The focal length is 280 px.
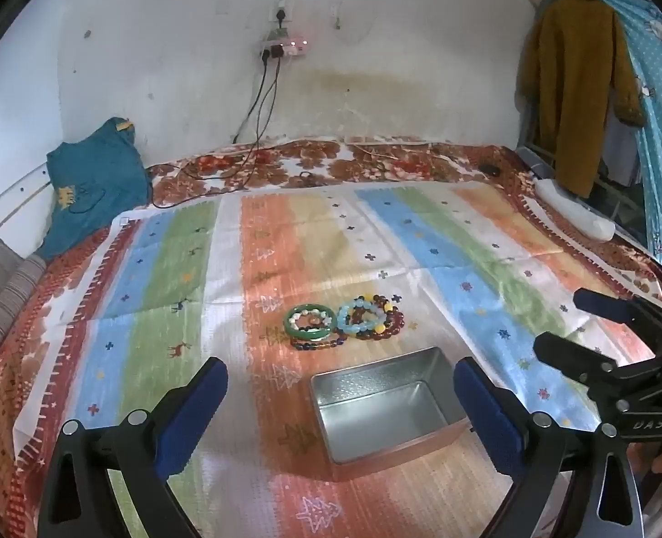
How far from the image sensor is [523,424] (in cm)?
5.7

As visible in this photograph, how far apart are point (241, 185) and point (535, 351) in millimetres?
826

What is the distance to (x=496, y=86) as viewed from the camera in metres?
0.93

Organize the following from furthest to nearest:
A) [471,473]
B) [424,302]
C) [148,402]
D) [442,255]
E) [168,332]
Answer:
1. [442,255]
2. [424,302]
3. [168,332]
4. [148,402]
5. [471,473]

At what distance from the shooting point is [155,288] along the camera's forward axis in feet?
1.39

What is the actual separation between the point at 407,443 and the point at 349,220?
0.50 metres

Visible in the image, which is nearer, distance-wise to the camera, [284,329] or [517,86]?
[284,329]

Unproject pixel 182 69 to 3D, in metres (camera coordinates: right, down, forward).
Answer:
(-0.542, -0.730, 0.719)

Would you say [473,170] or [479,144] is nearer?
[473,170]

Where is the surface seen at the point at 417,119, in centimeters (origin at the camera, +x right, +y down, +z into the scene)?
(35.6, -63.2, 102.0)

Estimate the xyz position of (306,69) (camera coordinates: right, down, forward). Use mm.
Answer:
(-96, -729, 829)

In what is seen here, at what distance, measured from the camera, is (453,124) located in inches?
41.15

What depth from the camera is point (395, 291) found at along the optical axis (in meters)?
0.44

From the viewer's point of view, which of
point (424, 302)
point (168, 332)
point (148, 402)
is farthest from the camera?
point (424, 302)

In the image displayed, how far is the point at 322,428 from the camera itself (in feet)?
0.67

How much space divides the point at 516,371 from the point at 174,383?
45.2cm

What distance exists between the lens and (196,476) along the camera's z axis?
197mm

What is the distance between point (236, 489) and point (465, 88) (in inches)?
56.26

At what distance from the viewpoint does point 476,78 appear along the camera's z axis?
0.91 meters

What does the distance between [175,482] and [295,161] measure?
3.010 feet

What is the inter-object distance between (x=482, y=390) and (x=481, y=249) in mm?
563

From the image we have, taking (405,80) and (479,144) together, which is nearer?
(405,80)

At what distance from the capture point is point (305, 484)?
0.20 meters
